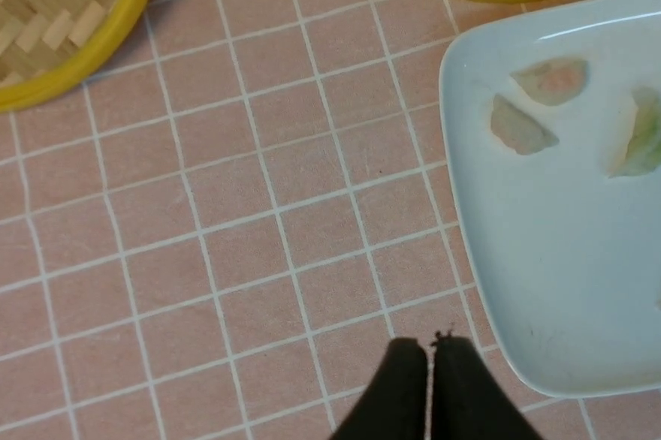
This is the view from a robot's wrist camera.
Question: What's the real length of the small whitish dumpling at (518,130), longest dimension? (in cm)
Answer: It comes to about 3.9cm.

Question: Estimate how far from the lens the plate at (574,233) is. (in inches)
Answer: 16.3in or so.

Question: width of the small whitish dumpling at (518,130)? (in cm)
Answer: Somewhere near 2.4cm.

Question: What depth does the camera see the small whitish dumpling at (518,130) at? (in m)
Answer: 0.422m or so.

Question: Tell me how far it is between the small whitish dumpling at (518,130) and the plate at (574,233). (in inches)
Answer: Straight line: 2.9in.

